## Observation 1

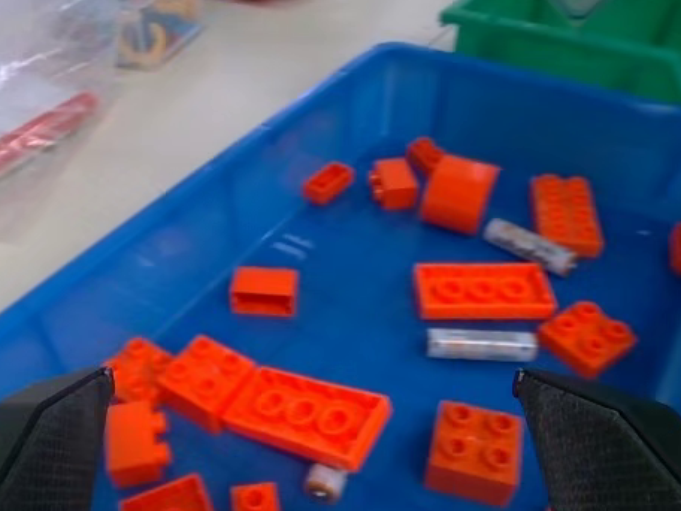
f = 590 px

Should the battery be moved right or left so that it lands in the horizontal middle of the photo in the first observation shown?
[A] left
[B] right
A
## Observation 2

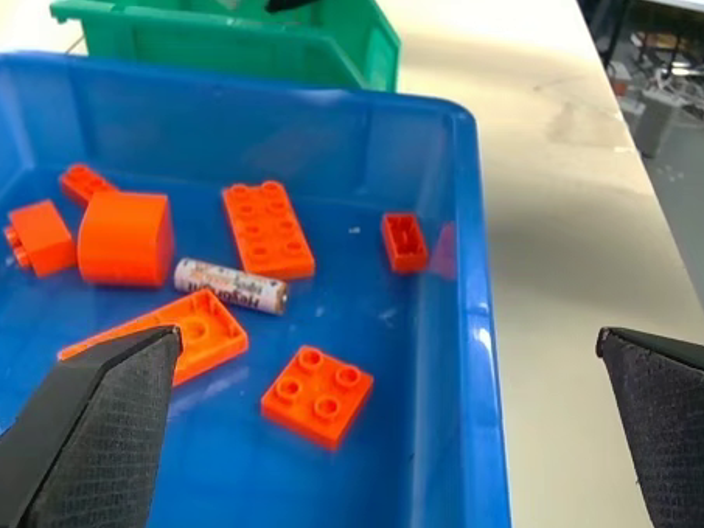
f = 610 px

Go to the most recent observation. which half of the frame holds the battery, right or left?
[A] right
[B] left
B
